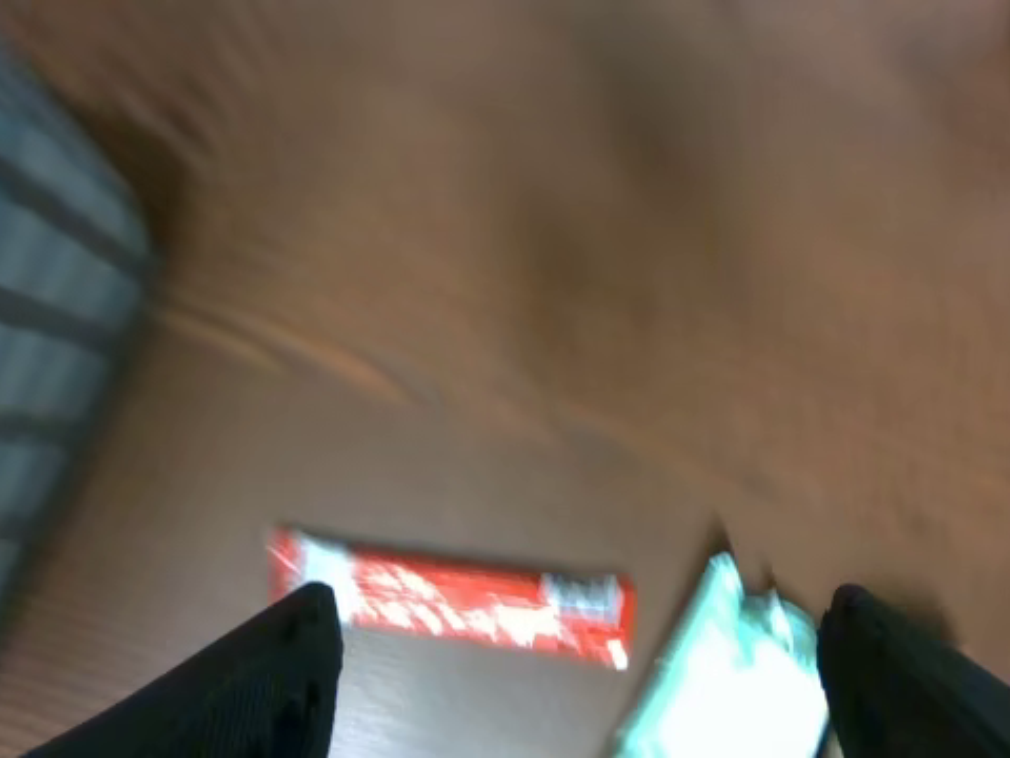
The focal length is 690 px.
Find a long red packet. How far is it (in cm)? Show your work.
Location: (539, 611)
Endpoints: (272, 571), (632, 624)
Size in pixels = √((632 - 272)² + (624 - 571)²) = 364 px
Actual size ≈ 16.1 cm
Depth = focal length · actual size / size in pixels = 690 · 16.1 / 364 = 30.5 cm
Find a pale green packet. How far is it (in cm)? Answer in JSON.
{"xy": [731, 704], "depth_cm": 31.0}
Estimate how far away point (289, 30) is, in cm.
32.9
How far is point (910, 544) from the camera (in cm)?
33.0
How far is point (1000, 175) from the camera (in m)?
0.362
